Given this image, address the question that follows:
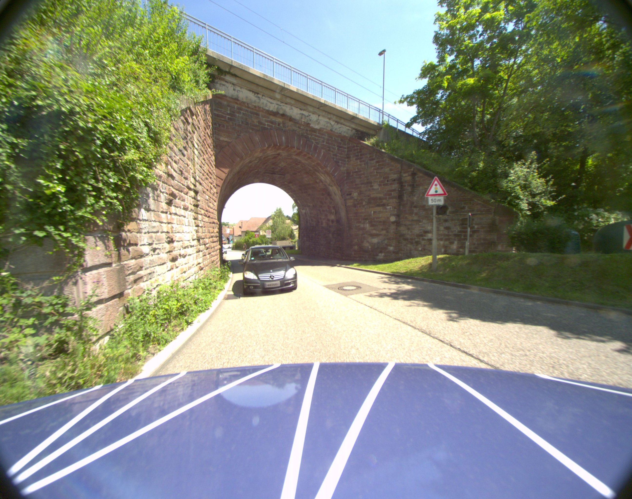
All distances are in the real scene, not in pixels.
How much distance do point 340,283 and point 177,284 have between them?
5.90 metres

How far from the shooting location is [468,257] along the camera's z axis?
32.0 feet

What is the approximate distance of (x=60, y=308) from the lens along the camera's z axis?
2205 mm

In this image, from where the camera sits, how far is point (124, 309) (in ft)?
10.6

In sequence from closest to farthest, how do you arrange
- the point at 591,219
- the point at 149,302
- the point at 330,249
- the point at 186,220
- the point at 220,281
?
the point at 149,302, the point at 186,220, the point at 220,281, the point at 591,219, the point at 330,249

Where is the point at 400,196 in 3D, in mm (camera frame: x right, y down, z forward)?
(4884, -3253, 12960)

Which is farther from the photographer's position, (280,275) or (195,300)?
(280,275)

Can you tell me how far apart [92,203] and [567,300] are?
8.52 m

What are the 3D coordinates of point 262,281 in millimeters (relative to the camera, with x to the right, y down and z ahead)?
(-1666, 893, 6792)

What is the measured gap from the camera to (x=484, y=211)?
10.9 meters

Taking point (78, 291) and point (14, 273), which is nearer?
point (14, 273)

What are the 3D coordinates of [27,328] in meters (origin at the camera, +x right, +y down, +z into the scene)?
(-2.68, 0.71, 2.05)

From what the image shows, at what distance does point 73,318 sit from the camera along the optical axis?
223 cm

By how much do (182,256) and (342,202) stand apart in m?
11.0

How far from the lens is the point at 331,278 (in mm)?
10370

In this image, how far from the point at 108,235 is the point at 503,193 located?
47.9 feet

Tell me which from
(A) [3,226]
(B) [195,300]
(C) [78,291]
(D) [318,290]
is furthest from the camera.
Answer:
(D) [318,290]

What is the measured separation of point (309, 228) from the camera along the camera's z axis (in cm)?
2201

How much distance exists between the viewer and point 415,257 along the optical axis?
42.2 ft

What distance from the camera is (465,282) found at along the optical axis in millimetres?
7168

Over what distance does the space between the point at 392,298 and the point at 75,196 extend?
6.68 m

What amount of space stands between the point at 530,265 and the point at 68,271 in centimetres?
949

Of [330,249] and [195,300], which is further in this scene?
[330,249]
